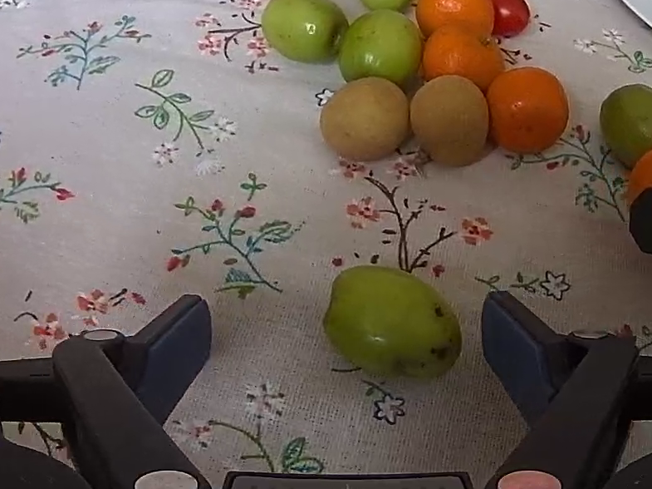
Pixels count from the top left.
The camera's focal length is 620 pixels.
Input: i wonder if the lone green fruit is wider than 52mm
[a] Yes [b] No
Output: b
